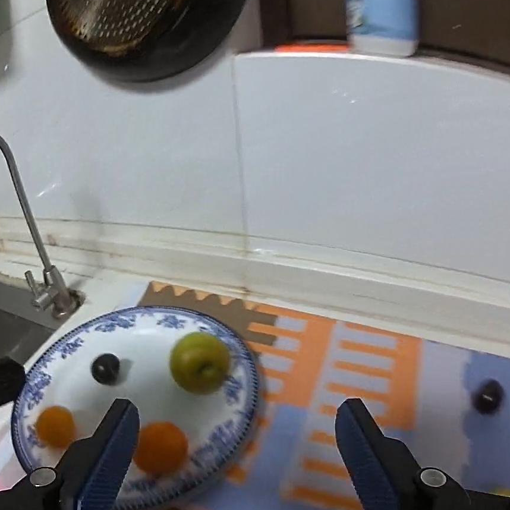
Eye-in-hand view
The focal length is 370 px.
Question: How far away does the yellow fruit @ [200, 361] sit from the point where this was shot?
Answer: Its depth is about 27.8 centimetres.

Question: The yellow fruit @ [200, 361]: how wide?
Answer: The yellow fruit @ [200, 361]: about 4.7 centimetres.

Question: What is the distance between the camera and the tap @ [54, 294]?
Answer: Looks like 40.9 centimetres.

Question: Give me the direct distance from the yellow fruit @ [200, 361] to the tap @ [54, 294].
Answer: I'd say 24.1 centimetres.

